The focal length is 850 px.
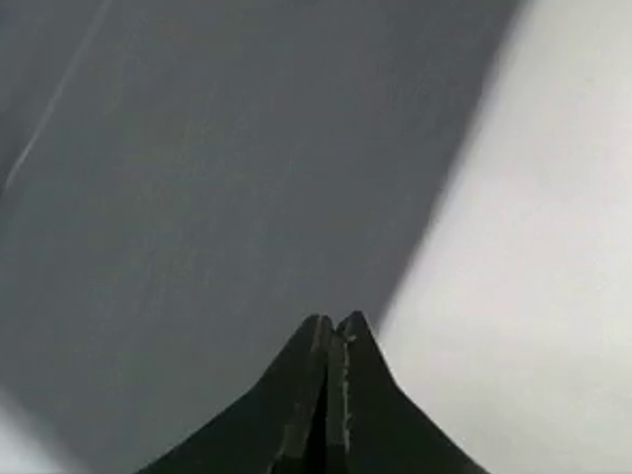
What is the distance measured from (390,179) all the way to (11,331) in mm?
183

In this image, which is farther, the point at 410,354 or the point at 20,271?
the point at 20,271

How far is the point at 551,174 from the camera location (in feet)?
0.909

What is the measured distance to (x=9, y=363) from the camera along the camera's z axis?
372 millimetres

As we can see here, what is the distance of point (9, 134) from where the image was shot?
376mm

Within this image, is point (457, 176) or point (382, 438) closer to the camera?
point (382, 438)

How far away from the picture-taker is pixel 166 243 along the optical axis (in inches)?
13.40

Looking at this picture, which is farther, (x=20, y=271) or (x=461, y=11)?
(x=20, y=271)

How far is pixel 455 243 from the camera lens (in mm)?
290

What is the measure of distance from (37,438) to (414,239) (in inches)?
7.31

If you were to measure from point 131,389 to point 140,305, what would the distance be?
0.110 feet

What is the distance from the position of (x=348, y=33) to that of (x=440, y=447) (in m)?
0.241

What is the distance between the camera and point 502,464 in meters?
0.280

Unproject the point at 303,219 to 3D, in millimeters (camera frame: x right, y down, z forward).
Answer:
(-4, -6, 314)

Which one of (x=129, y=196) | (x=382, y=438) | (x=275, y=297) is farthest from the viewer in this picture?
(x=129, y=196)

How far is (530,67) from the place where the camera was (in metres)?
0.281

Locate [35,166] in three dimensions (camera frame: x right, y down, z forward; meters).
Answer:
(-0.120, -0.031, 0.370)

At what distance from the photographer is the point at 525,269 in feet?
0.920

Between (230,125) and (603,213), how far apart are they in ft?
0.470

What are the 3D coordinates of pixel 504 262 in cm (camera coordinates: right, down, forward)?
(6.4, 0.9, 28.3)

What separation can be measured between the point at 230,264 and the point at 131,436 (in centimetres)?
8.1

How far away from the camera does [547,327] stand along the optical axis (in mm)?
277

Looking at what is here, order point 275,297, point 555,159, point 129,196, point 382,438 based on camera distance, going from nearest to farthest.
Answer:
point 382,438 → point 555,159 → point 275,297 → point 129,196
